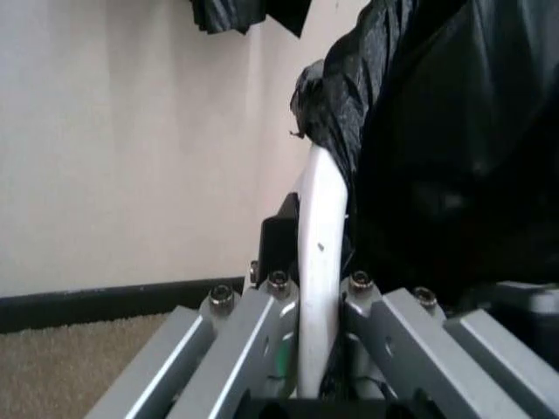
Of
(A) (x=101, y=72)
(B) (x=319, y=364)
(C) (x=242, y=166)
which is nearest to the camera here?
(B) (x=319, y=364)

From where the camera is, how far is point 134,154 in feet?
1.253

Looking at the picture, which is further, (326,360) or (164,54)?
(164,54)

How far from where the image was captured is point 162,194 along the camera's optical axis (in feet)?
1.393

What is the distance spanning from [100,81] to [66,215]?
5.96 inches

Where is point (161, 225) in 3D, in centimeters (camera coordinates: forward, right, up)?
(45.0, -18.6, -1.8)

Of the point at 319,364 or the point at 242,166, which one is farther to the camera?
the point at 242,166

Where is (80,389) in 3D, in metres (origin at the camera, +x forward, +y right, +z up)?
(0.391, -0.276, -0.188)

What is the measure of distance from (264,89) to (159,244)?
25.3cm

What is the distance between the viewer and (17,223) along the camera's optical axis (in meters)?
0.359

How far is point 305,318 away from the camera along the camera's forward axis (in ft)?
0.292

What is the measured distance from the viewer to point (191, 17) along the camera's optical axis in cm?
33.9

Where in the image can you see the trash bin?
(320, 263)

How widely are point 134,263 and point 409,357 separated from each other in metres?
0.477

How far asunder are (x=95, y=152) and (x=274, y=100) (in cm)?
24.9

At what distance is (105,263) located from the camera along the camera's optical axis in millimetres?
439

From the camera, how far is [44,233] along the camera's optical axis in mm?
379

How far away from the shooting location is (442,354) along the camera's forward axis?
0.062 metres
